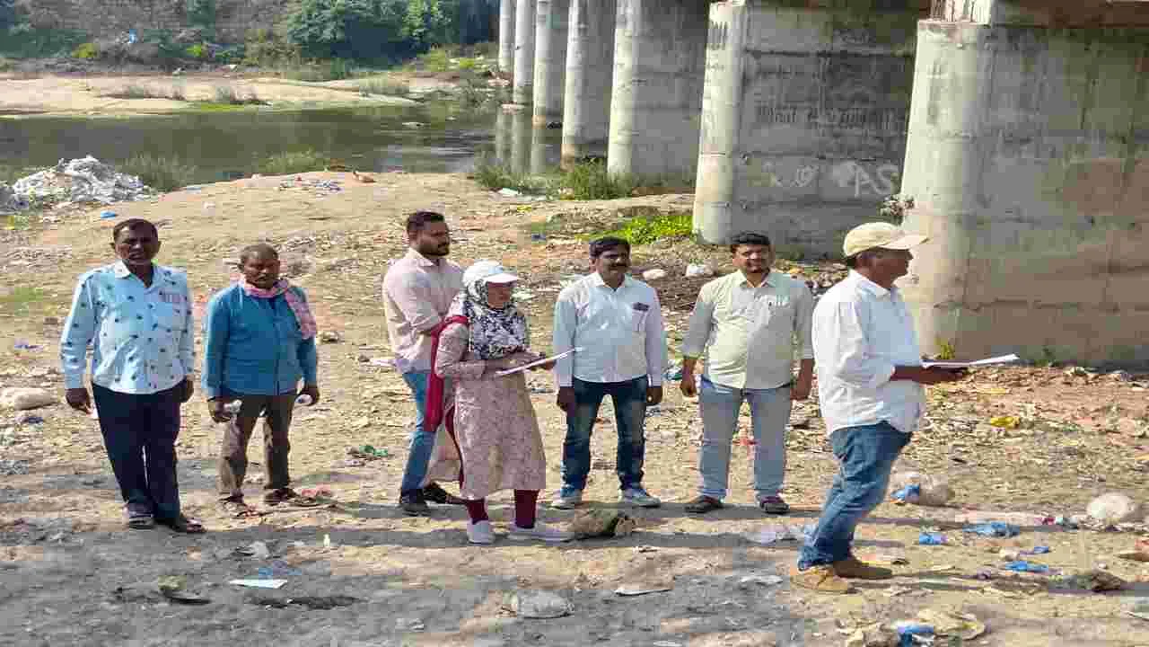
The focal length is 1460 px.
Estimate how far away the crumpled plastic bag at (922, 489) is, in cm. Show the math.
Opposite edges: (892, 484), (954, 496)
True size ≈ 32.2 cm
Size in pixels = √((954 - 892)² + (496 - 484)²) = 63 px
Distance from the camera = focal length × true size / size in pixels = 1460 × 32.2 / 63 = 746.2 cm
